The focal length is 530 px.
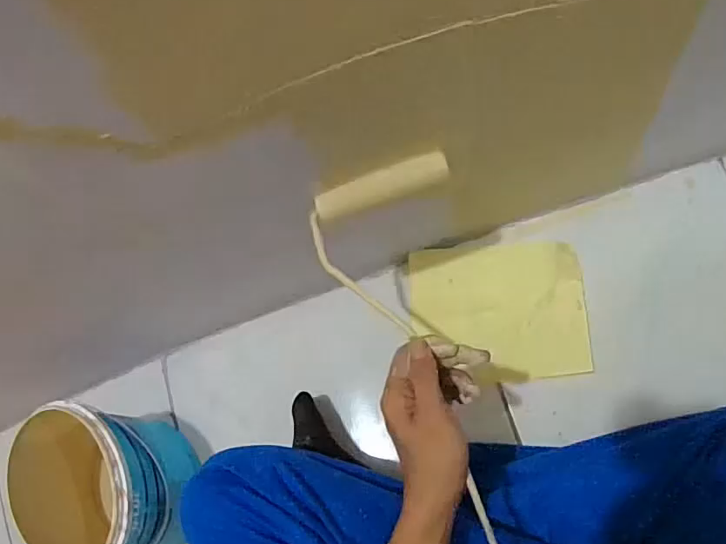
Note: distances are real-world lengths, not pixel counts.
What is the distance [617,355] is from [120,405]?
658 millimetres

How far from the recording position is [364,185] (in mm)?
439

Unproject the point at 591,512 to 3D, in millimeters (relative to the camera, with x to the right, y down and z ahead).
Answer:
(210, 225, 428)

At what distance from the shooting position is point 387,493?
1.504ft

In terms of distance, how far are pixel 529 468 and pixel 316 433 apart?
9.09 inches

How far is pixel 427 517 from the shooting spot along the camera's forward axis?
35.4 cm

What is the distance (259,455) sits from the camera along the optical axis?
0.428 metres

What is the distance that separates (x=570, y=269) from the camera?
0.599 m

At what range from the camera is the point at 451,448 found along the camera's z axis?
0.366 metres

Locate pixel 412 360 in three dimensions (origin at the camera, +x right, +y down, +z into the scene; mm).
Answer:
(37, 68, 405)

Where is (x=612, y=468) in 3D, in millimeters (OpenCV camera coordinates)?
(235, 186, 443)

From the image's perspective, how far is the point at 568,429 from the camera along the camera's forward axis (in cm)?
54.9

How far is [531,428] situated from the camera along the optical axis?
562 millimetres

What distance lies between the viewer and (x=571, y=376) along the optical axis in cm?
56.4
